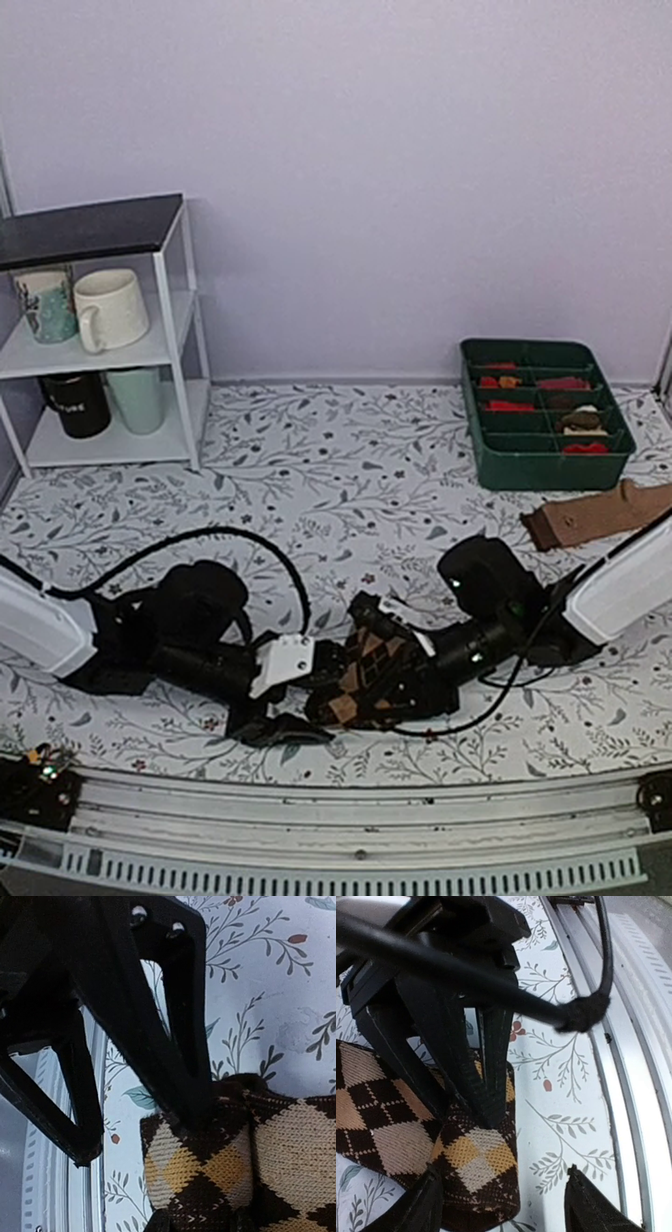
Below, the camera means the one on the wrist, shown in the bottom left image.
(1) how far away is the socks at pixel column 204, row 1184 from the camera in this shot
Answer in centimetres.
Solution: 8.0 centimetres.
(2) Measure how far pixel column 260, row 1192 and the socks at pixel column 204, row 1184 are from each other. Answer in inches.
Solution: 0.9 inches.
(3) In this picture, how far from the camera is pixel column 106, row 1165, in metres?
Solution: 0.165 metres.
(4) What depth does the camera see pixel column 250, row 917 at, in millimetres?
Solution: 168 millimetres.
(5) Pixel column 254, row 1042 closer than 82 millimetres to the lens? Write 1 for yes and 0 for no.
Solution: 0
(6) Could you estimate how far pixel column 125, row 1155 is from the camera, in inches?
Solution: 6.2 inches.
